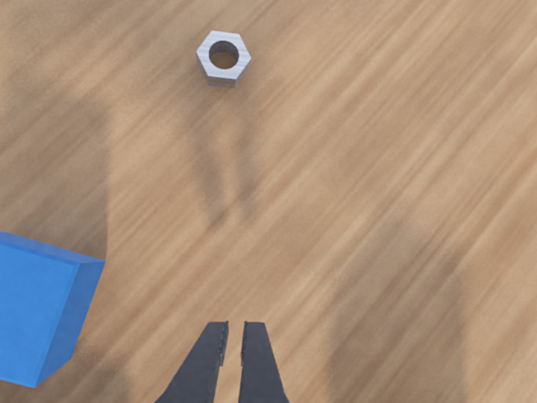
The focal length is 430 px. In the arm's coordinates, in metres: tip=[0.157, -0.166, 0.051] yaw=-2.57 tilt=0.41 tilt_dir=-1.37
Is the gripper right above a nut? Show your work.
Nut: at (227, 46)
Where the gripper would land: (232, 316)
Gap right in the picture ≈ -0.004 m
Gap up in the picture ≈ 0.093 m
Picture right, in the arm's axes = (cos(yaw), sin(yaw)) = (cos(-2.57), sin(-2.57)) = (-0.841, -0.541)
Picture up, in the arm's axes = (-sin(yaw), cos(yaw)) = (0.541, -0.841)
Move = gap right × picture right + gap up × picture up = -0.004 × (-0.841, -0.541) + 0.093 × (0.541, -0.841) = (0.054, -0.076) m
Goal = tip + move = (0.157, -0.166) + (0.054, -0.076) = (0.211, -0.242) m
Length of the move = √(0.054² + (-0.076)²) = 0.093 m
Lined up (within 0.02 m)? 0.093 ≥ 0.02, so no
